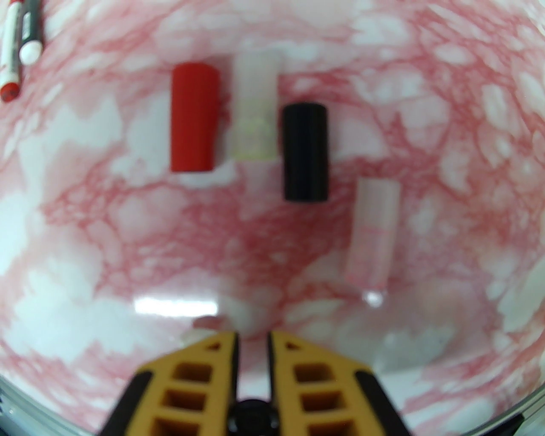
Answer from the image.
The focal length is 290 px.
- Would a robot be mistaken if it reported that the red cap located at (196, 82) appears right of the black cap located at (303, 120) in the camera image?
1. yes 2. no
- 1. yes
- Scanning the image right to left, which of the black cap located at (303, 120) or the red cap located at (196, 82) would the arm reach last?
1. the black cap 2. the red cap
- 2. the red cap
